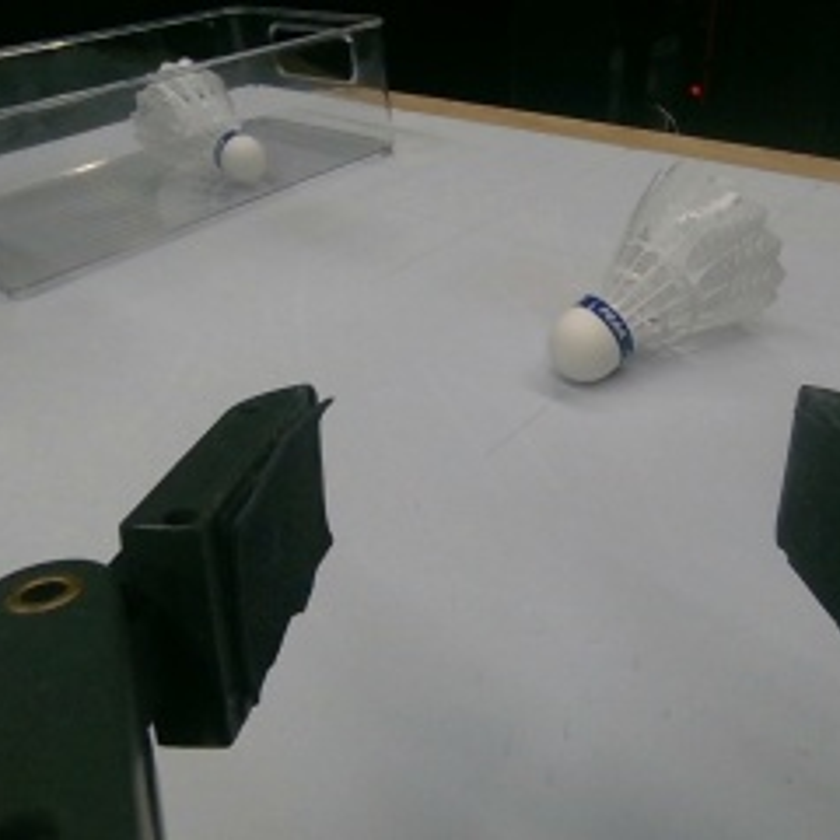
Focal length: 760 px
Which way does the white plastic shuttlecock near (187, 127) travel if it's shoved outward, away from the photo's middle, right or left?

left

Where, left or right, would the white plastic shuttlecock be in a left-right mirrored copy of the picture?

right

